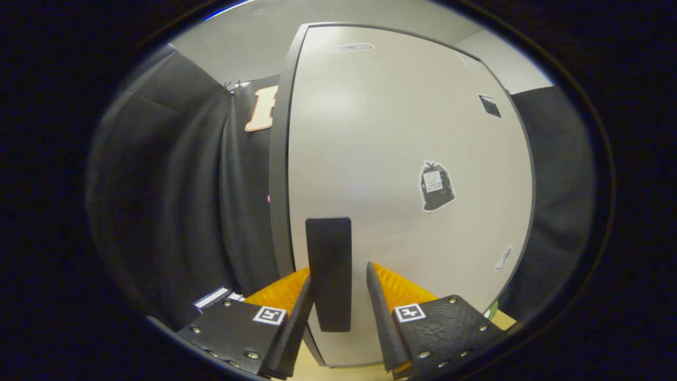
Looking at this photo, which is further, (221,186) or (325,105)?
(221,186)

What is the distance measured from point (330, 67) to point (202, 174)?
0.81 meters

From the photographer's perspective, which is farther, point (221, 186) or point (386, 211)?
point (221, 186)

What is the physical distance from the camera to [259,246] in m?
0.71

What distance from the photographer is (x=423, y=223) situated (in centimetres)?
14.6

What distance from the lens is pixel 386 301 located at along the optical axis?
3.09 inches

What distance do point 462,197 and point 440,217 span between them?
35mm

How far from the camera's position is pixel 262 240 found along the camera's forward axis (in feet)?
2.33

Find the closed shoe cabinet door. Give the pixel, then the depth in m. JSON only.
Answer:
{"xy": [402, 148], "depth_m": 0.142}

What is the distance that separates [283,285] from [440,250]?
14.8cm

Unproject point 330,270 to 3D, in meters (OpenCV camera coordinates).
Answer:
(-0.008, 0.060, 0.114)

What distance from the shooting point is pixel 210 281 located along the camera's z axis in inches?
21.72

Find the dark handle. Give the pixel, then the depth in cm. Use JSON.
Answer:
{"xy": [329, 273], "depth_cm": 11.4}

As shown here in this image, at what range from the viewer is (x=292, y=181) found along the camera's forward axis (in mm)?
145

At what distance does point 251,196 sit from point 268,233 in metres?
0.21

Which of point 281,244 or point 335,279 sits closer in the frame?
point 335,279

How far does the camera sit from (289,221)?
0.15m

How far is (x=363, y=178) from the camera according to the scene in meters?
0.14

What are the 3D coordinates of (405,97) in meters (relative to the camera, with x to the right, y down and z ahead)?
(0.063, -0.114, 0.136)
